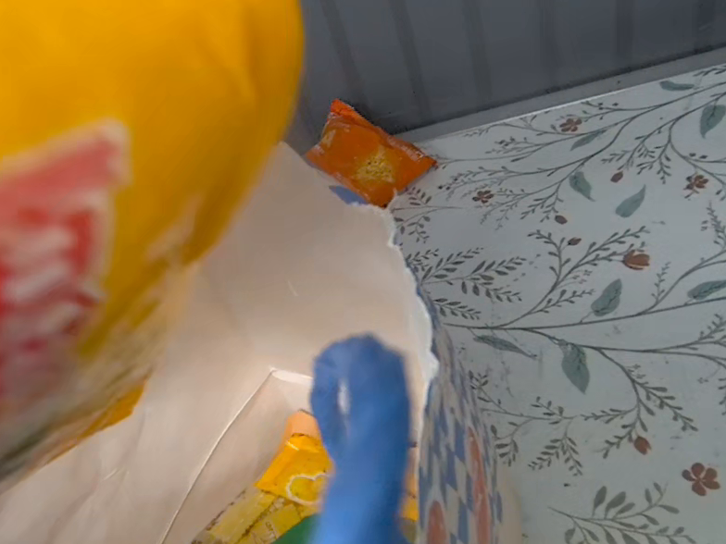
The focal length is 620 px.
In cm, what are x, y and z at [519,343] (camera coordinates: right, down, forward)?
(10.3, 4.9, 47.0)

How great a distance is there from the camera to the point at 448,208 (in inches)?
22.38

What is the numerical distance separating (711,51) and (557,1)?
5.49 inches

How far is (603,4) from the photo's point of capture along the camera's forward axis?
23.11 inches

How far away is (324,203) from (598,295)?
310mm

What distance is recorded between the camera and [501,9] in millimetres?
588

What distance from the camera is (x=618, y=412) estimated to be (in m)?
0.424

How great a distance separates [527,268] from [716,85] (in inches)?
8.03

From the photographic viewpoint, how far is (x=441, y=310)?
506mm

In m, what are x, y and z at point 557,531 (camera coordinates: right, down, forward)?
(0.107, 0.142, 0.387)

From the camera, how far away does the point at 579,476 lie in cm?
40.5

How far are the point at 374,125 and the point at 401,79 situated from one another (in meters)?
0.056

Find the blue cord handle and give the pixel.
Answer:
[348, 539]

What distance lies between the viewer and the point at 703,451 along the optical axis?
15.69 inches

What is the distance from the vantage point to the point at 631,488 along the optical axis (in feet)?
1.293
